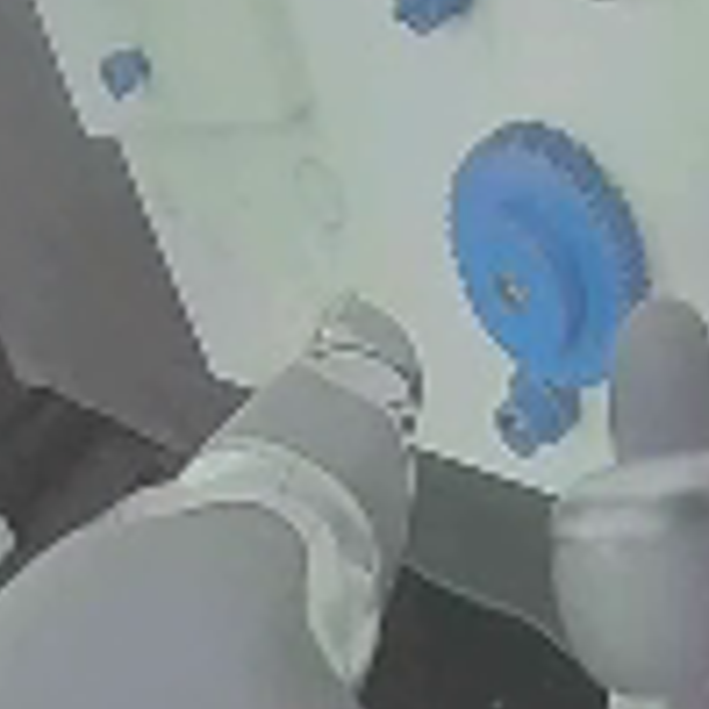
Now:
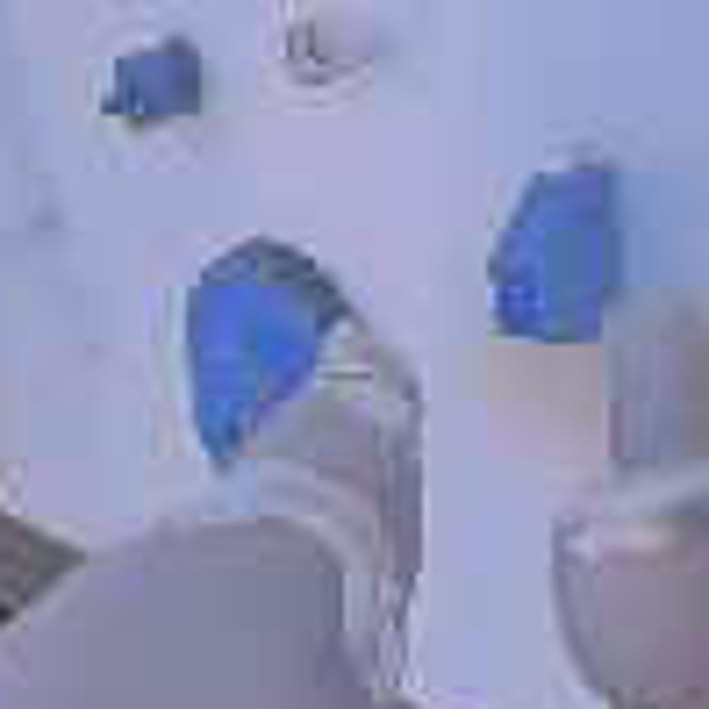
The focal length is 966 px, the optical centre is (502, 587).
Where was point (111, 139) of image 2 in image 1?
[392, 40]
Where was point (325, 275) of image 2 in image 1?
[587, 152]
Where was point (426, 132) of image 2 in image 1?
[693, 35]
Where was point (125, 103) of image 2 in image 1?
[411, 10]
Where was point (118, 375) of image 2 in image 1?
[369, 247]
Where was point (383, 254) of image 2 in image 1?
[647, 135]
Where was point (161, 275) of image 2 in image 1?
[428, 155]
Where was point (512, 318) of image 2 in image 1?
out of view
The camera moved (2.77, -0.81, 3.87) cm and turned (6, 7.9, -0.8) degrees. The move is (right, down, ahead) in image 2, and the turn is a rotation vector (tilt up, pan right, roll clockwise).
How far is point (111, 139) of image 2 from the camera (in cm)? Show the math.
Same point in image 1: (392, 40)
Lens distortion: too large to triangulate
Depth ≈ 21.7 cm
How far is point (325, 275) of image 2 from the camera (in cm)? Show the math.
Same point in image 1: (587, 152)
Lens distortion: too large to triangulate
Depth ≈ 19.6 cm
